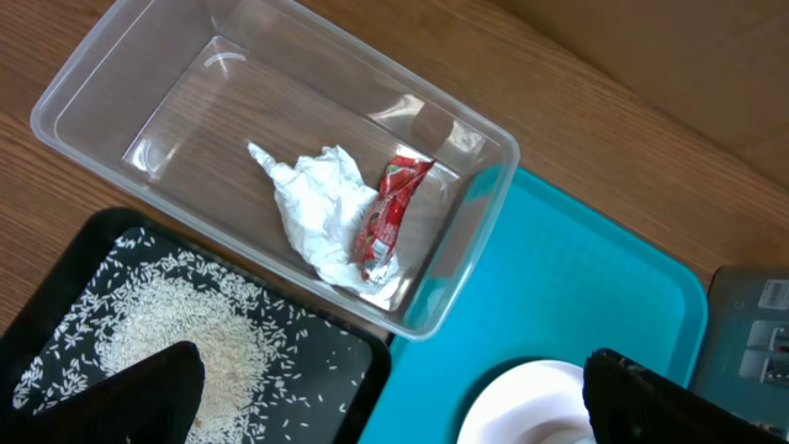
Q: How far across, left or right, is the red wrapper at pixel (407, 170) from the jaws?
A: 10 millimeters to the right.
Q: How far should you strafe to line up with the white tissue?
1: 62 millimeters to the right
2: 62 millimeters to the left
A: 2
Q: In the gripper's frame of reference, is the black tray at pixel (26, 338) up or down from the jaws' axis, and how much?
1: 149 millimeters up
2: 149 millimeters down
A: 2
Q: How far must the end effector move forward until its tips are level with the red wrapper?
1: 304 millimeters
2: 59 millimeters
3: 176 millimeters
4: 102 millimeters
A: 1
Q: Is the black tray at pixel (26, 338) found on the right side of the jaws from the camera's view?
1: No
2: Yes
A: 1
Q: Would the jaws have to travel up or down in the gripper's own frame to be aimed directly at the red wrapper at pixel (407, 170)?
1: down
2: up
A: 1
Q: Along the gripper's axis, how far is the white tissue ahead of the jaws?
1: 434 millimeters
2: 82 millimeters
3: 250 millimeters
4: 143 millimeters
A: 3
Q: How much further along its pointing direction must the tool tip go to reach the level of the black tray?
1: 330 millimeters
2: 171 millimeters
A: 2
